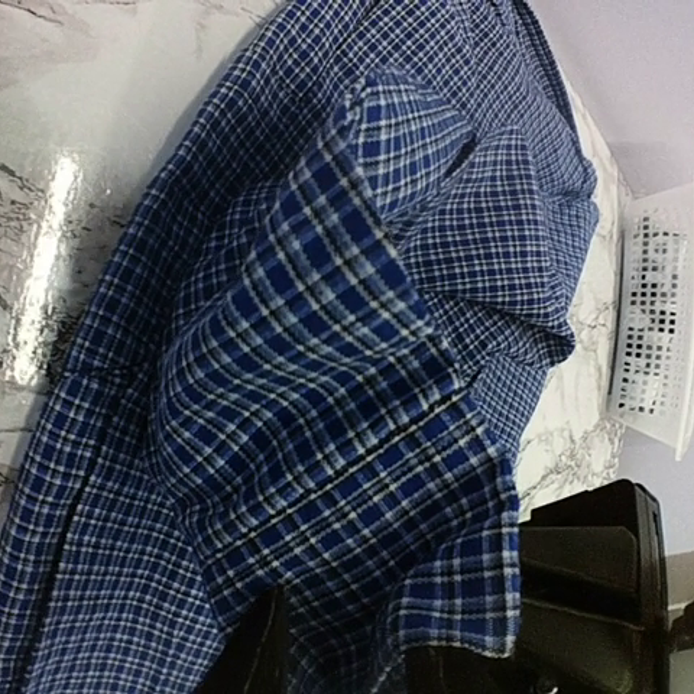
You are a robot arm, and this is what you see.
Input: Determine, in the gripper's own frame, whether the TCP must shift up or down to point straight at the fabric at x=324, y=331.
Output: Up
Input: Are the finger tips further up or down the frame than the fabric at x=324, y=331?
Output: Down
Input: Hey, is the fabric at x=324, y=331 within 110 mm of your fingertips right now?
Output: Yep
